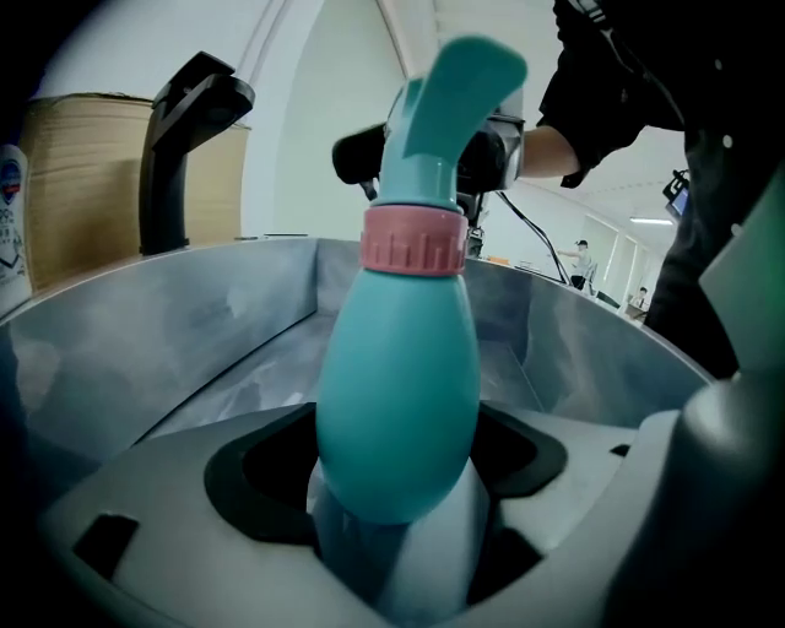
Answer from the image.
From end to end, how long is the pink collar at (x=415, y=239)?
4.2 centimeters
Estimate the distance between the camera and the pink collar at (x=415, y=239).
6.5 centimeters
